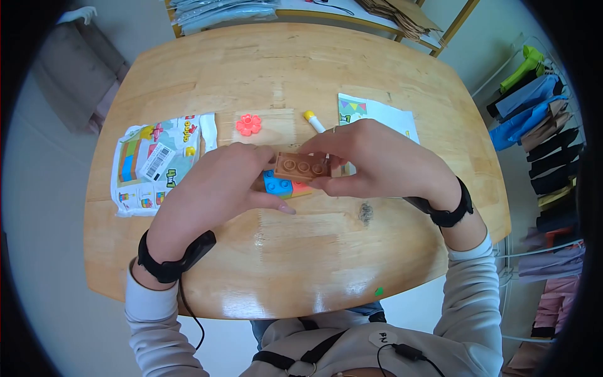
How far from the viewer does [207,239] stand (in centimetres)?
20.4

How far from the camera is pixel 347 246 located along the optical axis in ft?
0.893

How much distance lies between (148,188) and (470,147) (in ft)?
2.385

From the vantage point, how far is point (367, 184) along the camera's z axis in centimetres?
16.5

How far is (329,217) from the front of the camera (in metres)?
0.280

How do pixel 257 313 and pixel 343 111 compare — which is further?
pixel 343 111

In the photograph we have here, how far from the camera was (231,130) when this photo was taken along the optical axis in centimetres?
29.3

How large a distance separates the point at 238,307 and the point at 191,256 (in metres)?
0.103

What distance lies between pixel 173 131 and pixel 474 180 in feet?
2.190

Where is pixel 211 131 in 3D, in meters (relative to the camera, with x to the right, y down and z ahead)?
(-0.139, -0.103, 0.278)

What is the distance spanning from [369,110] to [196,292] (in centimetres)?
43.7

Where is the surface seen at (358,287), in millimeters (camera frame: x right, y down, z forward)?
(91, 139, 257)

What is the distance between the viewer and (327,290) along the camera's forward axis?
252 millimetres

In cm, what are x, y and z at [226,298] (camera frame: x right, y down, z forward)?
(-10.1, 14.5, 23.1)

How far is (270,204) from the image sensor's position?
0.700ft

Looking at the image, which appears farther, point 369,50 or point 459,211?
point 369,50

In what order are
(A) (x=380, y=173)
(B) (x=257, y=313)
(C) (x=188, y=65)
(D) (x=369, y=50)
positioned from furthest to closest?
1. (D) (x=369, y=50)
2. (C) (x=188, y=65)
3. (B) (x=257, y=313)
4. (A) (x=380, y=173)

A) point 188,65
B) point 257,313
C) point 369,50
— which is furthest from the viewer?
point 369,50

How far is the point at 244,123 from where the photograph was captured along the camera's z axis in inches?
11.36

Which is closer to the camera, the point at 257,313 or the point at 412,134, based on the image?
the point at 257,313

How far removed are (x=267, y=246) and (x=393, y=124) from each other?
0.327m

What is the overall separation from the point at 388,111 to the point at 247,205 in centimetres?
33.9

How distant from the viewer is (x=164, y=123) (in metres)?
0.254
